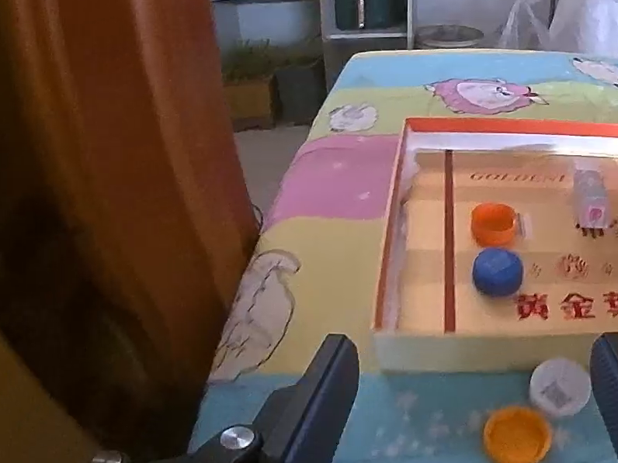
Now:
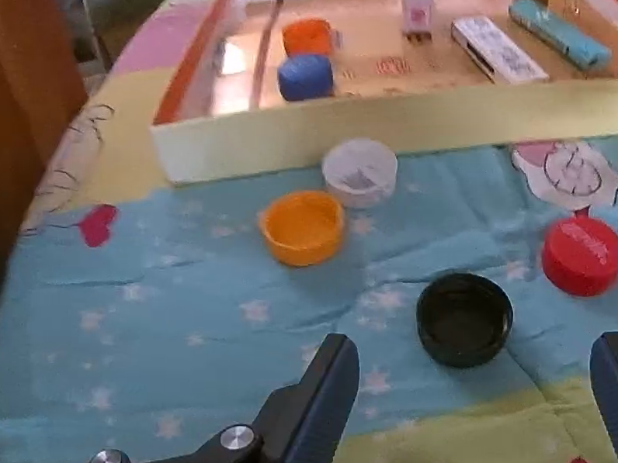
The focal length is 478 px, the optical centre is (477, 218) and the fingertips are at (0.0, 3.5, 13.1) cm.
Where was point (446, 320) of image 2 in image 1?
out of view
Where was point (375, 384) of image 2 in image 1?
out of view
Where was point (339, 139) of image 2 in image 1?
[541, 357]
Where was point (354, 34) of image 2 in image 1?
[532, 218]
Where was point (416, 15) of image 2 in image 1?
[594, 213]
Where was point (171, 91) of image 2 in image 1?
[381, 284]
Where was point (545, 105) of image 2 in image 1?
out of view
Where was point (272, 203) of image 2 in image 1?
[491, 416]
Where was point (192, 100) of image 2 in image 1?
[390, 281]
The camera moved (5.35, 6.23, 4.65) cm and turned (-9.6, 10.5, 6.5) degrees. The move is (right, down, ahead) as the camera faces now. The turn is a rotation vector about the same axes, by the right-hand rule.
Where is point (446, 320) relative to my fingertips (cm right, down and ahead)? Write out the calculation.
Same point in image 1: out of view, so can't triangulate
Depth by eye: about 15.0 cm
Right of the camera = (x - centre x) * depth / focal length = (446 - 477) * 15.0 / 478 = -1.0 cm
Down from the camera = (y - centre y) * depth / focal length = (320 - 218) * 15.0 / 478 = 3.2 cm
Offset = (right, down, depth) - fingertips = (-1.0, 3.2, 15.0) - (0.0, 3.5, 13.1) = (-1.0, -0.3, 1.9) cm
Between the fingers? no
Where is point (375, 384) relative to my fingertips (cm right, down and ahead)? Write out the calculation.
Same point in image 1: out of view, so can't triangulate
Depth by eye: about 13.8 cm
Right of the camera: about -3.1 cm
Down from the camera: about 5.1 cm
Offset = (right, down, depth) - fingertips = (-3.1, 5.1, 13.8) - (0.0, 3.5, 13.1) = (-3.1, 1.6, 0.7) cm
Between the fingers? maybe
